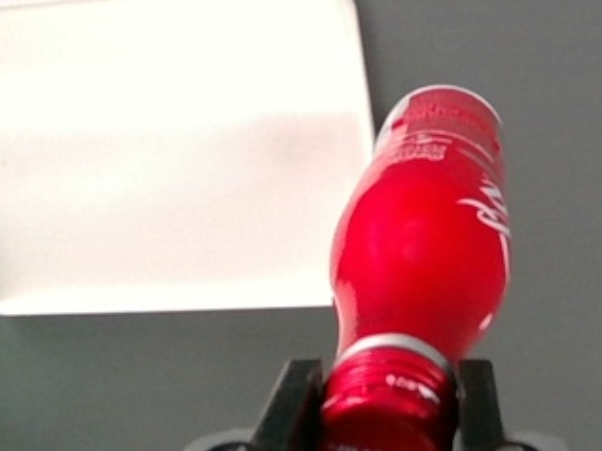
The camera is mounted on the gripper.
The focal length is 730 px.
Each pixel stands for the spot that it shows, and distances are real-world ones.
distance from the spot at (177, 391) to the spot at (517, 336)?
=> about 31.0cm
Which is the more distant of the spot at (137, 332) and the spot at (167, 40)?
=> the spot at (137, 332)
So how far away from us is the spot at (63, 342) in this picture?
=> about 70.0cm
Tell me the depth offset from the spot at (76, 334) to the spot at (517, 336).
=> about -10.7cm
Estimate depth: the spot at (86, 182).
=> about 61.4cm
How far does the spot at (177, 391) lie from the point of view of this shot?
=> about 69.8cm
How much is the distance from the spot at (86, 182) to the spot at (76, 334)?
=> about 15.3cm
